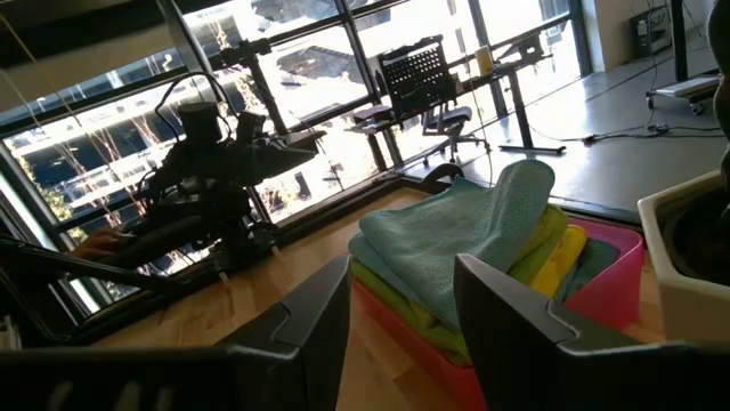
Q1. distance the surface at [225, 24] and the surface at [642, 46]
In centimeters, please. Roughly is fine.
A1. roughly 440 centimeters

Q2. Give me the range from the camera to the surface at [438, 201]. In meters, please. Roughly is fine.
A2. roughly 0.41 meters

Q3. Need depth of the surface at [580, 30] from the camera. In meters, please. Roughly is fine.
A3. roughly 4.11 meters

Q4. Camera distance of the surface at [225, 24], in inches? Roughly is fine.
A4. roughly 112 inches

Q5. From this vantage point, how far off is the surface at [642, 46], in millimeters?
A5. roughly 4120 millimeters

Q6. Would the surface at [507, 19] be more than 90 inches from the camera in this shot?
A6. yes

